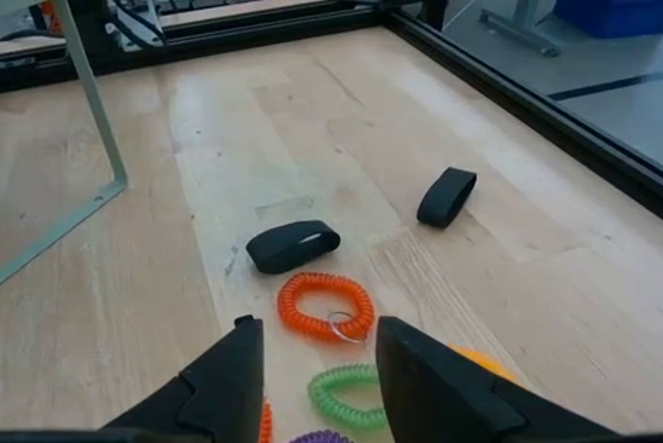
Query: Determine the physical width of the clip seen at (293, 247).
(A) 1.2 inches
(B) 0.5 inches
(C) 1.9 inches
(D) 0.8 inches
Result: A
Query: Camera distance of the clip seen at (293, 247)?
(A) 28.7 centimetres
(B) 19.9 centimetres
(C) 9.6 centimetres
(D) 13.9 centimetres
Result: A
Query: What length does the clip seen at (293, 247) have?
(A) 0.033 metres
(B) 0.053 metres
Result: B
